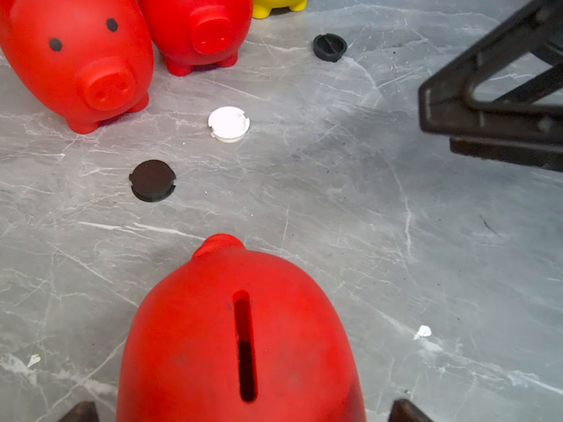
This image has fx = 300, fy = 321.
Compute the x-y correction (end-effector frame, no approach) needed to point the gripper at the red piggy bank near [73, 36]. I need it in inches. Correction is 4.2 inches to the left and 4.4 inches up.
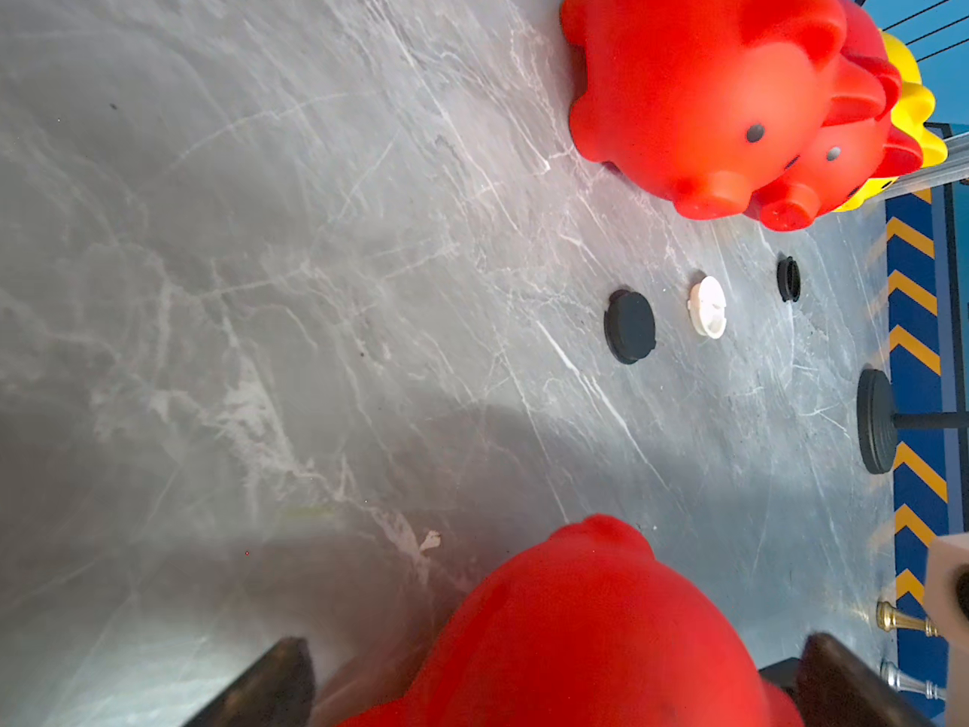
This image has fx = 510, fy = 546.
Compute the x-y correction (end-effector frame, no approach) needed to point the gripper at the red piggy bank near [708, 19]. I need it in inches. Correction is 2.1 inches to the right and 4.4 inches up.
